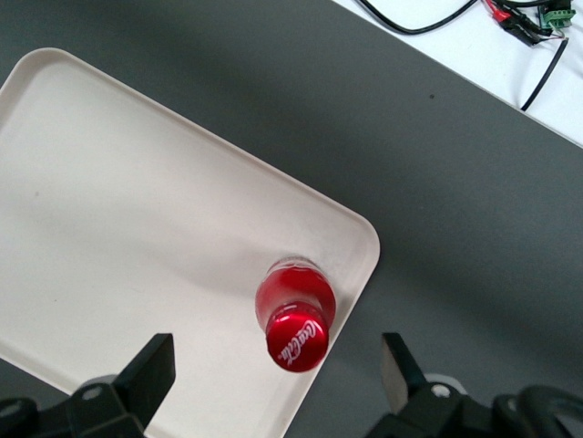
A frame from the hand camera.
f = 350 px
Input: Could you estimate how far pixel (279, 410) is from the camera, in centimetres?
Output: Approximately 32.7 centimetres.
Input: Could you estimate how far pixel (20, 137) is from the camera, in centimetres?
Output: Approximately 32.2 centimetres.
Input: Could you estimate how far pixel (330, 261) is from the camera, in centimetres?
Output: Approximately 33.3 centimetres.
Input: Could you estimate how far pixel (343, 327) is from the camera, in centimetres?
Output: Approximately 33.4 centimetres.
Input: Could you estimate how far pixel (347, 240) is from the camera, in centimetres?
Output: Approximately 33.4 centimetres.
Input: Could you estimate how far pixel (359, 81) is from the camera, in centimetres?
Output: Approximately 34.1 centimetres.
